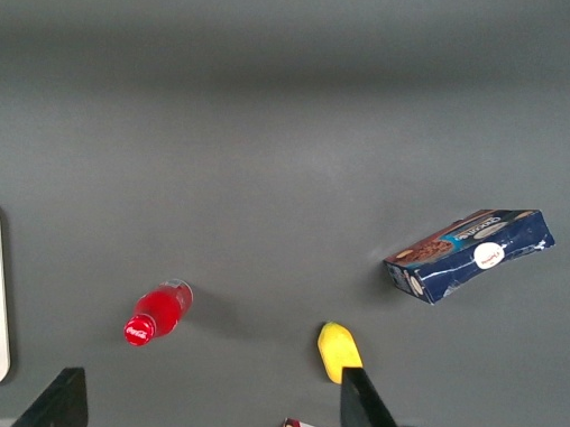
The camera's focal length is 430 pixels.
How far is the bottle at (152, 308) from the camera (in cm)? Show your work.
Real span ≈ 5.0 cm
Edge pixels: (141, 297), (173, 329)
Span in pixels = √((173 - 141)² + (329 - 297)²) = 45 px
Distance from the camera = focal length × real span / span in pixels = 430 × 5.0 / 45 = 47.8 cm
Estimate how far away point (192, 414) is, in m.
0.574
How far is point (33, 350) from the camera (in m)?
0.576
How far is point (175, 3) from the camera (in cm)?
56.0
